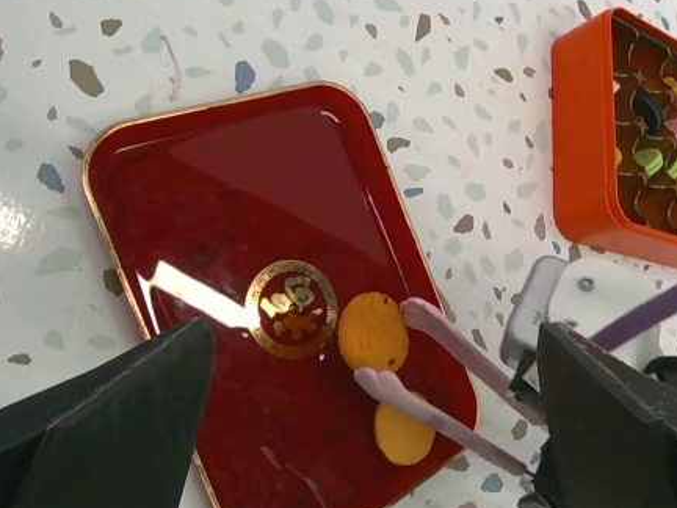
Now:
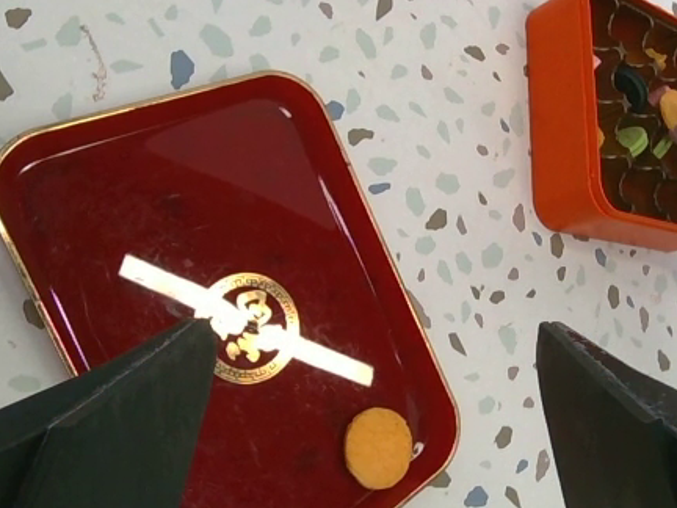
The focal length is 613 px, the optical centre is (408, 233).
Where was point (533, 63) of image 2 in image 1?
[557, 86]
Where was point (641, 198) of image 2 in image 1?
[656, 215]
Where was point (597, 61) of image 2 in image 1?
[617, 86]
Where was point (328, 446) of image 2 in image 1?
[359, 421]
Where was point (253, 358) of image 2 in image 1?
[296, 336]
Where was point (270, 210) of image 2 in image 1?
[316, 206]
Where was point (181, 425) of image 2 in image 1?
on the gripper
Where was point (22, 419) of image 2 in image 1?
on the gripper
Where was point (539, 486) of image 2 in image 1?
hidden
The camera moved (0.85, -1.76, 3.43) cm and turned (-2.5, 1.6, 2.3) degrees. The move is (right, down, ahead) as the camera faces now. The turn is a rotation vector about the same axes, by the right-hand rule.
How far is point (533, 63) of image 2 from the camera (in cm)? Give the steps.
In image 1: (557, 86)
Lens distortion: small
Corrected for the turn = (557, 86) rotated by (2.5, -1.6, -2.3) degrees = (534, 53)
Shift in y = 53 - 63 = -10 px
Pixels from centre = 53 - 233 = -180 px
Depth = (focal length * move down - pixels from centre * move ahead) / shift = (613 * (-1.76) - (-180) * 3.43) / (-10) = (-1078.88 - (-617.4)) / (-10) = -461.48 / (-10) = 46.1 cm
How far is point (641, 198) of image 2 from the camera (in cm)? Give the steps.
In image 1: (656, 215)
Lens distortion: small
Corrected for the turn = (656, 215) rotated by (2.5, -1.6, -2.3) degrees = (635, 179)
Shift in y = 179 - 198 = -19 px
Pixels from centre = 179 - 233 = -54 px
Depth = (focal length * move down - pixels from centre * move ahead) / shift = (613 * (-1.76) - (-54) * 3.43) / (-19) = (-1078.88 - (-185.22)) / (-19) = -893.66 / (-19) = 47.0 cm
